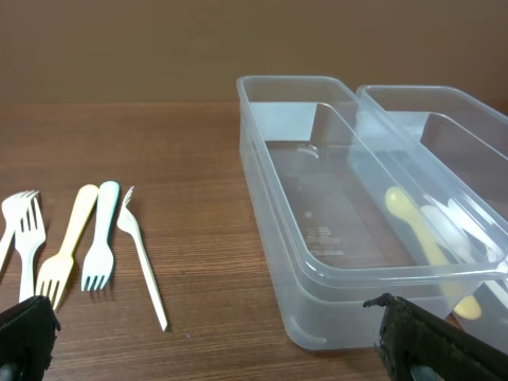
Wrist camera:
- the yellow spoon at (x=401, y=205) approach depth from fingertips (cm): 22.1
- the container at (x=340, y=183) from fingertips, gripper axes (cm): right by 14.7, down by 10.4 and forward by 31.1
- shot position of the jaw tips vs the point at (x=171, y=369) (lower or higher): higher
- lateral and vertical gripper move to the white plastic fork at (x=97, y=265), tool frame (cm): left by 10.6 and down by 11.7
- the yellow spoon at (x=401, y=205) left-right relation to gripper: right
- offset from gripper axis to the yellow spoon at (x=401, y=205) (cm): right by 17.6 and down by 8.6
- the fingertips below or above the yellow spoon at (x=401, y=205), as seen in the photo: below
